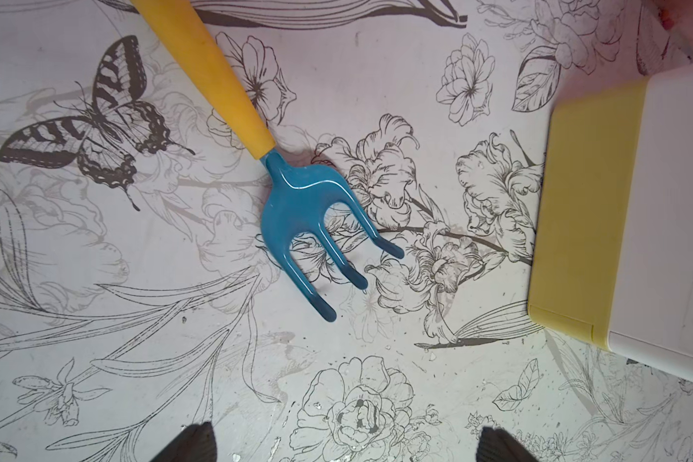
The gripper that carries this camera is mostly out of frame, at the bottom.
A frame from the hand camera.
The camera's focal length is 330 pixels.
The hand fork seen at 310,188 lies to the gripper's left.
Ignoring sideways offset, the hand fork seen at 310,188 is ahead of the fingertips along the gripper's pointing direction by 0.160 metres.
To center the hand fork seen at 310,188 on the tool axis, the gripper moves 0.027 metres left and 0.025 metres up.
